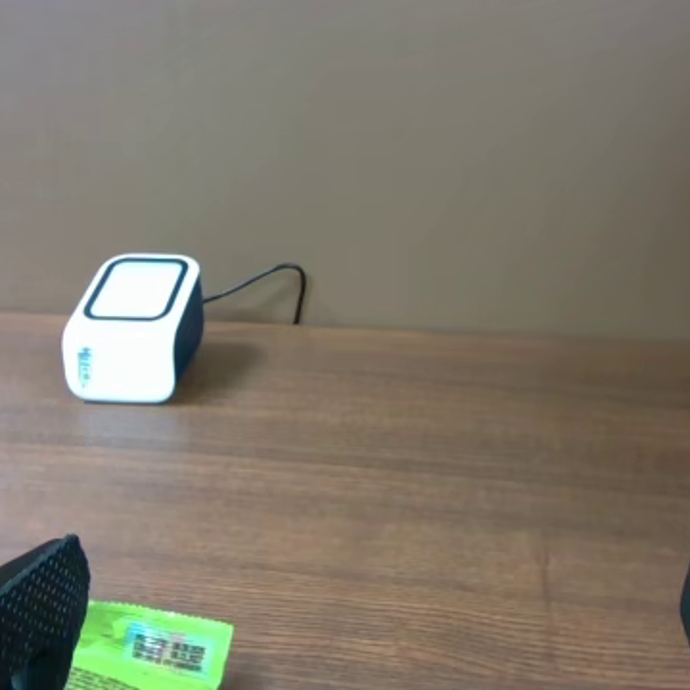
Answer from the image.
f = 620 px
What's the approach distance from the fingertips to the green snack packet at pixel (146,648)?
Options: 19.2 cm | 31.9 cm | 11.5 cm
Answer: 11.5 cm
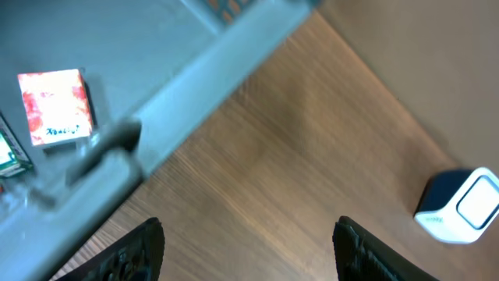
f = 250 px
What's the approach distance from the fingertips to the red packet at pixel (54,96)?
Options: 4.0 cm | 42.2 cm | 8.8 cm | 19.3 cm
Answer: 19.3 cm
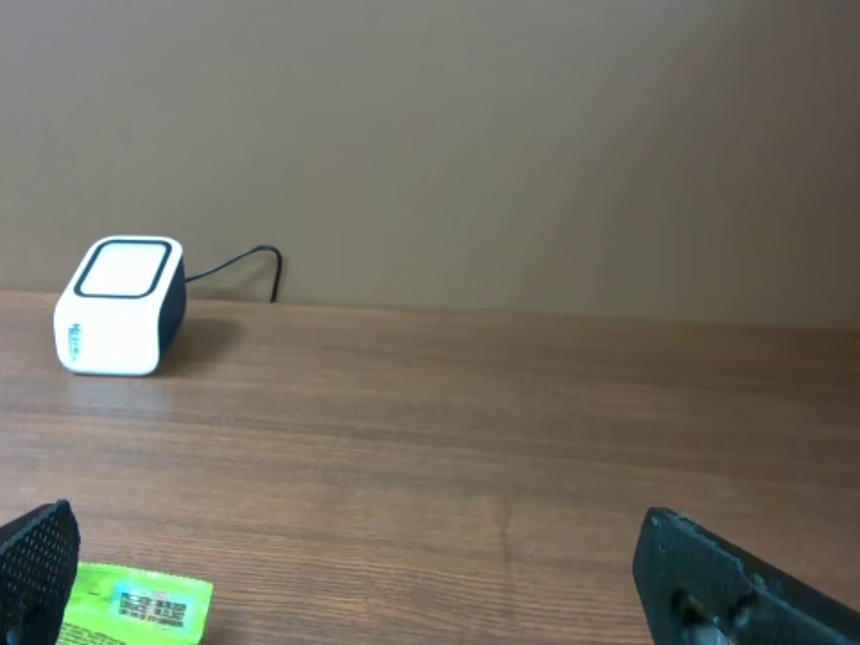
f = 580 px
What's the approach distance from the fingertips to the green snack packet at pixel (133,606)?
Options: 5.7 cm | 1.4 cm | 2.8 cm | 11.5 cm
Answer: 11.5 cm
